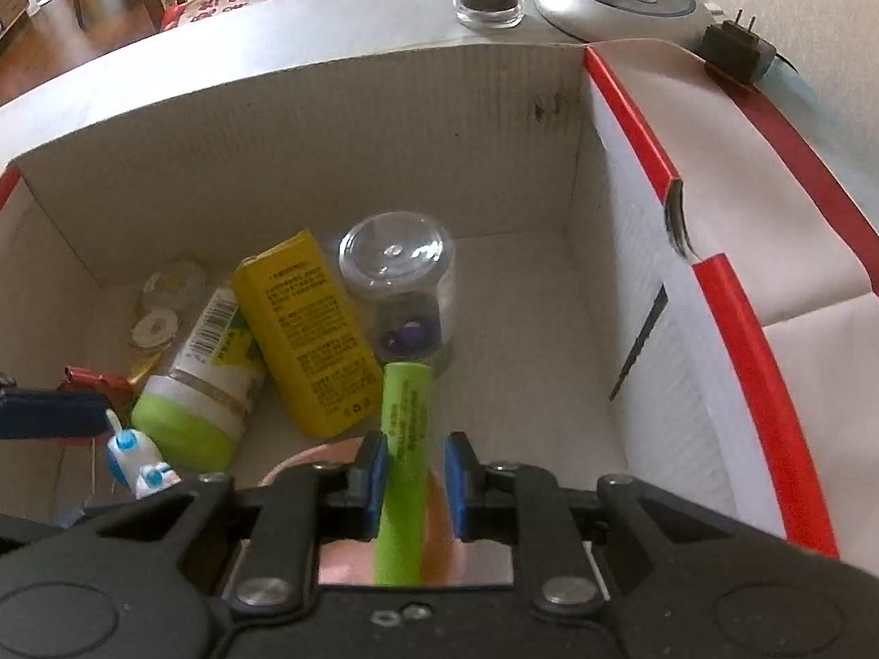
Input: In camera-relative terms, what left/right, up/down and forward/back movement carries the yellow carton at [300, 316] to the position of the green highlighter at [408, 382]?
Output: Right by 40 mm, down by 20 mm and back by 32 mm.
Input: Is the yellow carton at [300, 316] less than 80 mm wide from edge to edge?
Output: Yes.
